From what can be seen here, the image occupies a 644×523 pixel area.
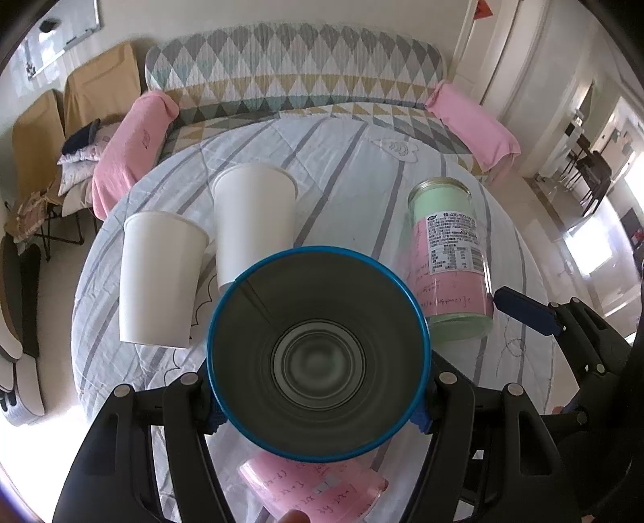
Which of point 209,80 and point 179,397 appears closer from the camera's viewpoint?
point 179,397

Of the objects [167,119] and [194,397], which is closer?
[194,397]

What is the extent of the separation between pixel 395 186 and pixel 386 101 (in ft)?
3.86

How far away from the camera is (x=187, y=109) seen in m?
0.85

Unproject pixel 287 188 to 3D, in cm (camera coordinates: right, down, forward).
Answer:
(-2.2, -5.8, 18.1)

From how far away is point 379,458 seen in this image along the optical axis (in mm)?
136

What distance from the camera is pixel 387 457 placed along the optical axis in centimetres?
13.6

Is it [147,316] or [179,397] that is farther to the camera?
[147,316]

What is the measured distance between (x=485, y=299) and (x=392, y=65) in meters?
1.35

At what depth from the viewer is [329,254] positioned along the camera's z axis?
8.4cm

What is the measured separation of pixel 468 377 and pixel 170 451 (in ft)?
0.71

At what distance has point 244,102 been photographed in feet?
3.05

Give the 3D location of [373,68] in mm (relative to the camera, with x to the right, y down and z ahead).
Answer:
(288, -991, 935)

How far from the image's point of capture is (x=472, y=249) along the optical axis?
0.507ft

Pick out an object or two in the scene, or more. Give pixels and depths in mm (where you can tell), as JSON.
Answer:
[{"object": "blue cup", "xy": [317, 354]}, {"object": "table cover", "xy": [342, 160], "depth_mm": 278}]

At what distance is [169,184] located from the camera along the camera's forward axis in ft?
0.79

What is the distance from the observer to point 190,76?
29.25 inches

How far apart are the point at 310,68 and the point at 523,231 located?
1.77m
